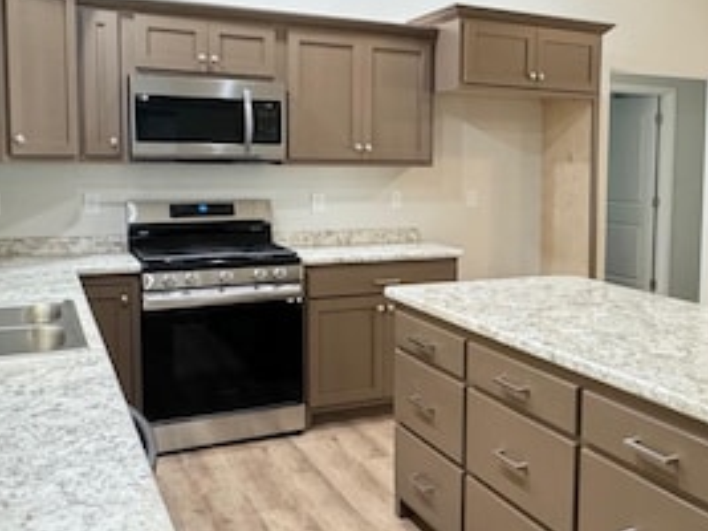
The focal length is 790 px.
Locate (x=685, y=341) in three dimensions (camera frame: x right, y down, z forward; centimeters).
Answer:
(89, 20, 201)

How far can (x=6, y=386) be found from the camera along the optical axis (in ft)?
6.03

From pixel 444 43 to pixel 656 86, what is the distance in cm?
259

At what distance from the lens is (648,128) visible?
6.49 m

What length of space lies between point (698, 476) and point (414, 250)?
2890 millimetres

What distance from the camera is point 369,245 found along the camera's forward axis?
470cm

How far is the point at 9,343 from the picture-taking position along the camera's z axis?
2.56 metres

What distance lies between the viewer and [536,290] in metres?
2.85

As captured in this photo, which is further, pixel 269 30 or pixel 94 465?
pixel 269 30

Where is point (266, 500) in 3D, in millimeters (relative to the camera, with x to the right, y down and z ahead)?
(-331, 954, 3363)

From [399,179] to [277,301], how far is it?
1.28 m

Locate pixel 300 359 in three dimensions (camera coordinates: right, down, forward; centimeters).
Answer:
(-24, 47, 408)

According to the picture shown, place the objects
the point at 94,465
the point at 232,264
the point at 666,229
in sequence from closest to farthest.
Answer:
the point at 94,465, the point at 232,264, the point at 666,229

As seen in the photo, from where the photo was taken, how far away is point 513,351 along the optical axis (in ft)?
7.32

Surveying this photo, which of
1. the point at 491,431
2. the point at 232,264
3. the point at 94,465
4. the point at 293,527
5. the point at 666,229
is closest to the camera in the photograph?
the point at 94,465

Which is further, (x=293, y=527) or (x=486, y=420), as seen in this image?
(x=293, y=527)

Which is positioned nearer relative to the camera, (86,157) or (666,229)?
(86,157)

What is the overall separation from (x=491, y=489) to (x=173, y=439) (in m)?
1.96

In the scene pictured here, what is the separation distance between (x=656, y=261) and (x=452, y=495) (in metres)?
4.56

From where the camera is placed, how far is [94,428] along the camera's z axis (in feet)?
5.05

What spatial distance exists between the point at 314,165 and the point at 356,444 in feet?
5.14

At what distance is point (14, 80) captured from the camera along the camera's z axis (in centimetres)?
353

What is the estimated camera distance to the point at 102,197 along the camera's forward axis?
4.27 meters
